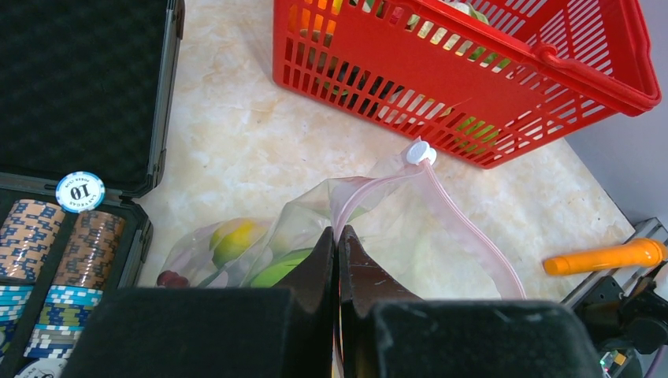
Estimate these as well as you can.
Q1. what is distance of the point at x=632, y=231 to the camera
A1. 62.5 centimeters

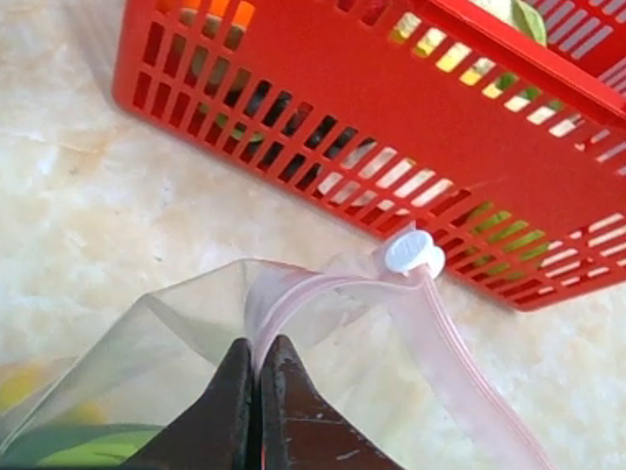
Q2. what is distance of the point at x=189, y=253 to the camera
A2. 49.3 centimeters

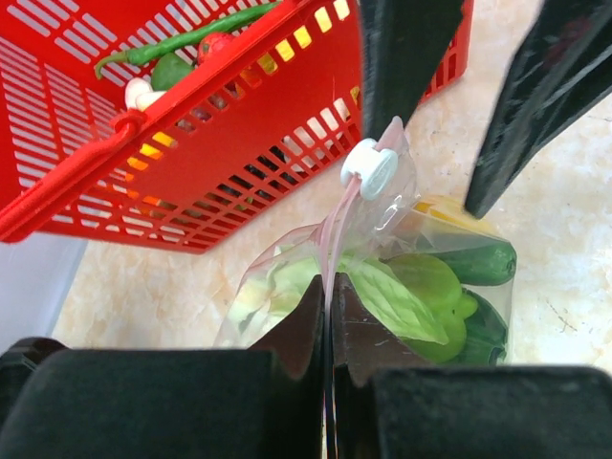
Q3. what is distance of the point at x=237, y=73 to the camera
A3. 27.9 centimeters

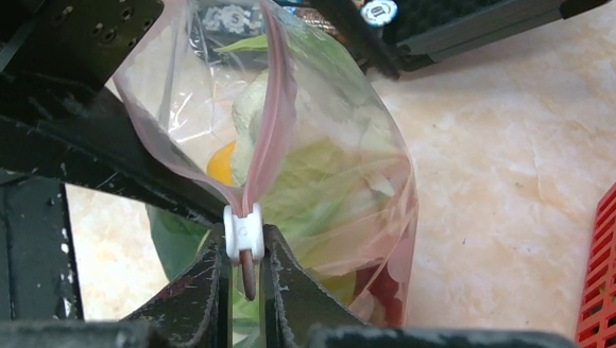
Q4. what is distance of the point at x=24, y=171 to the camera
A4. 11.7 centimeters

